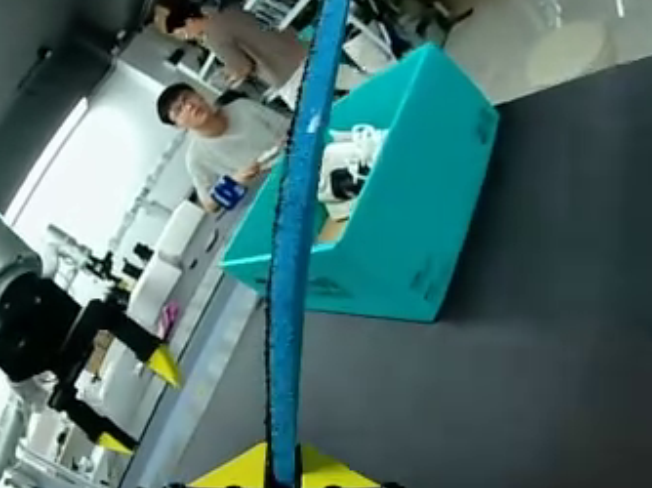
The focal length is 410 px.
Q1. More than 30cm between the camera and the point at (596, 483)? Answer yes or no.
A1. No

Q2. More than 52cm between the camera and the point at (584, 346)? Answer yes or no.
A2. No

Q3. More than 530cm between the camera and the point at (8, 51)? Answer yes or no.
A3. No

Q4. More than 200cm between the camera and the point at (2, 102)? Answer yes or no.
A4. Yes

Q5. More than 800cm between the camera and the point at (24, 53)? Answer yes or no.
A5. No

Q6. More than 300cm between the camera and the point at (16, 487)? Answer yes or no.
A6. No

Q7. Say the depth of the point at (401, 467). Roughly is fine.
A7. Approximately 32cm

